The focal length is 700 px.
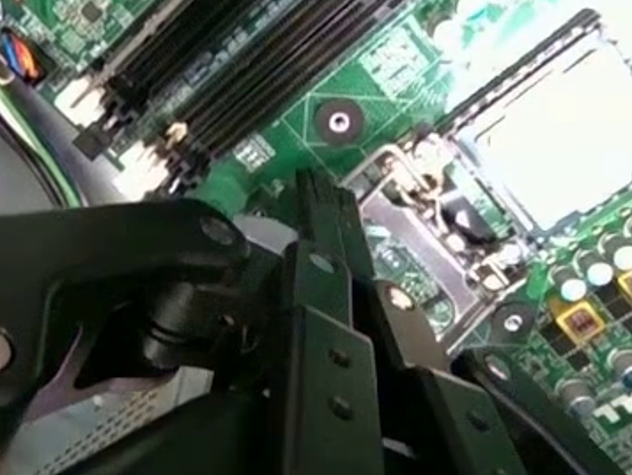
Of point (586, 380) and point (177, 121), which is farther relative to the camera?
point (586, 380)

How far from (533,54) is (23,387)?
13.4cm

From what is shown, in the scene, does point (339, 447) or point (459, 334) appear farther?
point (459, 334)

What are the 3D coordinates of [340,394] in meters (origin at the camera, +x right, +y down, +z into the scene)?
(0.003, 0.020, 0.087)

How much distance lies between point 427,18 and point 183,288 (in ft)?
0.29

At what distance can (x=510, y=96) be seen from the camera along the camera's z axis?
16.5cm

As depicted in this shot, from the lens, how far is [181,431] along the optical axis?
78mm

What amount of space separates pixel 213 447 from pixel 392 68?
0.365ft

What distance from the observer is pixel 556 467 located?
0.343 feet

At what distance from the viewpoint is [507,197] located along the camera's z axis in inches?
6.89

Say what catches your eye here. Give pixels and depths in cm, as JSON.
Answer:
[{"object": "cpu", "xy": [567, 132], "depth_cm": 16.7}]

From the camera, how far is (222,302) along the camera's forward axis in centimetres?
11.1

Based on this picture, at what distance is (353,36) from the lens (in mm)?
157

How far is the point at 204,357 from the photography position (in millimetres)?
113

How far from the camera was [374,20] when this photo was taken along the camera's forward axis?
0.508 ft

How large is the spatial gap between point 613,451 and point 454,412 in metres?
0.15

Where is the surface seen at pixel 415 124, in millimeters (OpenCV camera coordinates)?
(24, -27, 172)

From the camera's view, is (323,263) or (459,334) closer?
(323,263)
